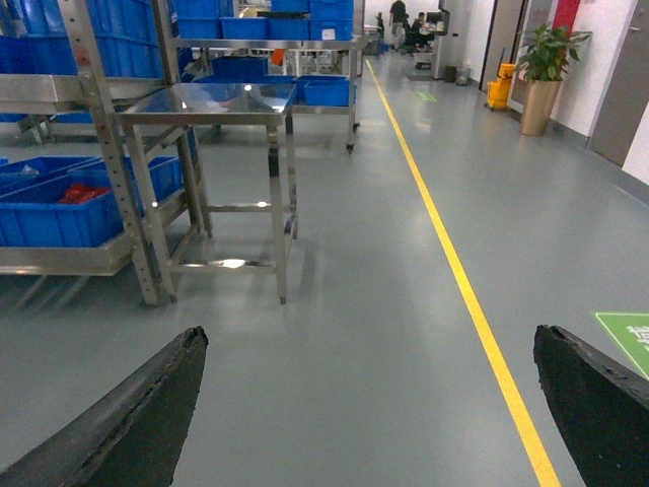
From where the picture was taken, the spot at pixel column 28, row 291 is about 176.5 cm away.
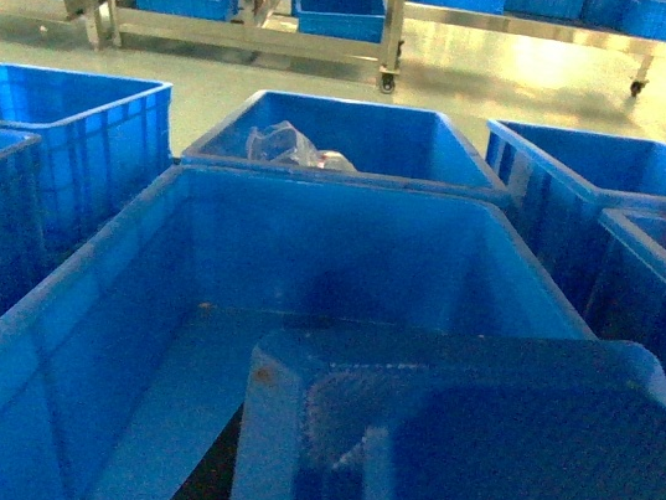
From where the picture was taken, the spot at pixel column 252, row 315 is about 54.0 cm away.
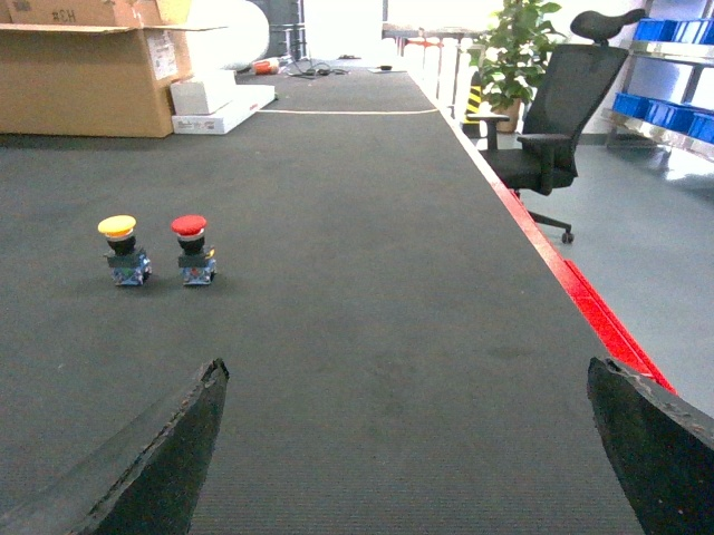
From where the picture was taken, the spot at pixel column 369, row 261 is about 59.8 cm away.
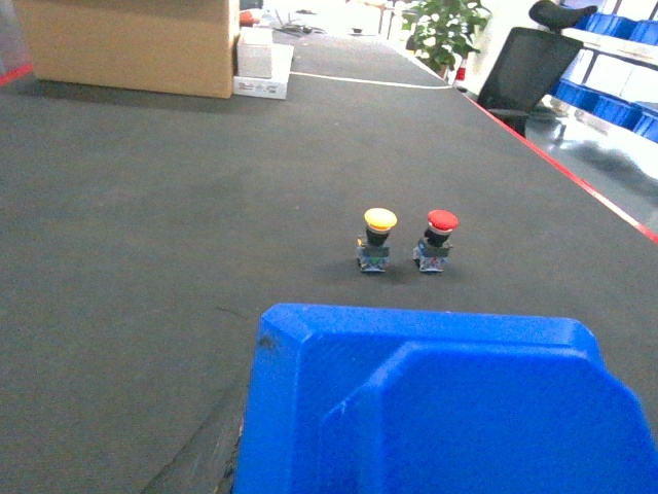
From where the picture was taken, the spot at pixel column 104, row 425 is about 33.4 cm away.
